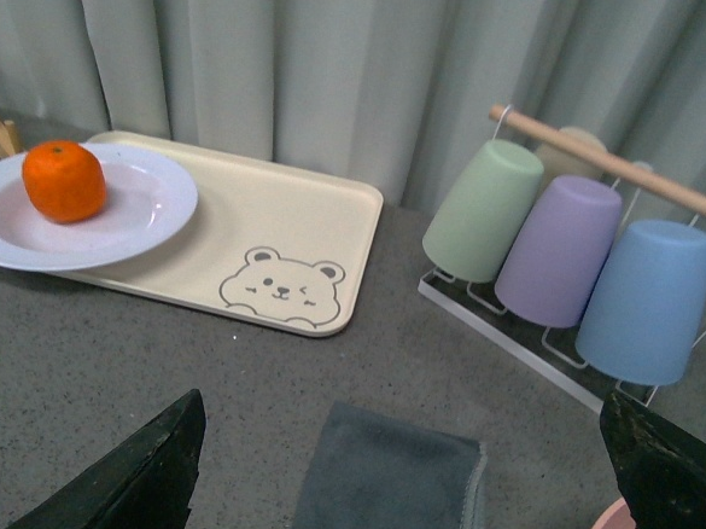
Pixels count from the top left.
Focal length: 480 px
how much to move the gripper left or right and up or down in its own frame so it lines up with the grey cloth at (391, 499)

Right: 1.7 centimeters, then down: 21.2 centimeters

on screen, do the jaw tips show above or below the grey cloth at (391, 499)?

Above

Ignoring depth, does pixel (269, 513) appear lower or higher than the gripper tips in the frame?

Lower

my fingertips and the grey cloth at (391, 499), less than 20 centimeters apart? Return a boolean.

False

